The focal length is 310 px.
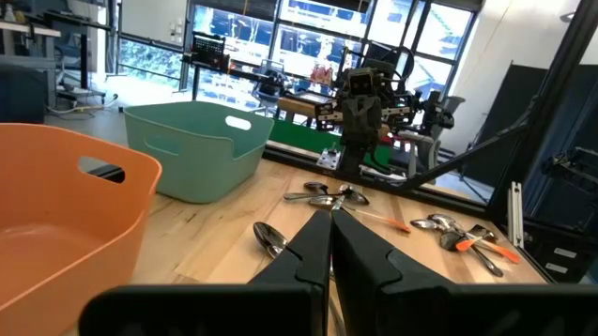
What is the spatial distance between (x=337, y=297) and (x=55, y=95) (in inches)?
160.42

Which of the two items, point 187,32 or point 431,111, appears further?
point 187,32

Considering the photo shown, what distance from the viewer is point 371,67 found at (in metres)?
0.65

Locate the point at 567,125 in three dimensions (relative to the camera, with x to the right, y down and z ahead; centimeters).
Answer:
(270.1, -42.9, 300.9)

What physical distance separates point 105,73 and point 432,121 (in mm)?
4914

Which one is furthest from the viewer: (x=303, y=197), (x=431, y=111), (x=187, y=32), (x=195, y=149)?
(x=187, y=32)

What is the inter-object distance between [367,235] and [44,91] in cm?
371.3

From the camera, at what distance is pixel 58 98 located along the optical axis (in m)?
3.48

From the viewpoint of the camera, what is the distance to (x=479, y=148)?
677mm

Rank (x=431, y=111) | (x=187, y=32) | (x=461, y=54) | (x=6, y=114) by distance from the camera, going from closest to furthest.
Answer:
1. (x=431, y=111)
2. (x=6, y=114)
3. (x=461, y=54)
4. (x=187, y=32)

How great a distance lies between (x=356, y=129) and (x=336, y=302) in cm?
31.8

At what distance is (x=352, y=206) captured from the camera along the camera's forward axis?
24.19 inches

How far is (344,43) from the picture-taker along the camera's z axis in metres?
4.63

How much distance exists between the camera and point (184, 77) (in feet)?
15.70

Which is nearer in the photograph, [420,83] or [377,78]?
[377,78]

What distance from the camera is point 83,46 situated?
3686mm

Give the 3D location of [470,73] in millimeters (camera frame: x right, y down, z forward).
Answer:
(2485, -1365, 4362)

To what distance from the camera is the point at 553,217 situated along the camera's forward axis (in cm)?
277.4

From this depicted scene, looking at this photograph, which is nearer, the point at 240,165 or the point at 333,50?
the point at 240,165

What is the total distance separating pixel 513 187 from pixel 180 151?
2.301ft

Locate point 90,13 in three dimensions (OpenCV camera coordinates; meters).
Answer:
(-2.708, -2.006, 3.953)

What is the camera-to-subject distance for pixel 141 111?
507 millimetres

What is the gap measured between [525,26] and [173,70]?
16.590ft
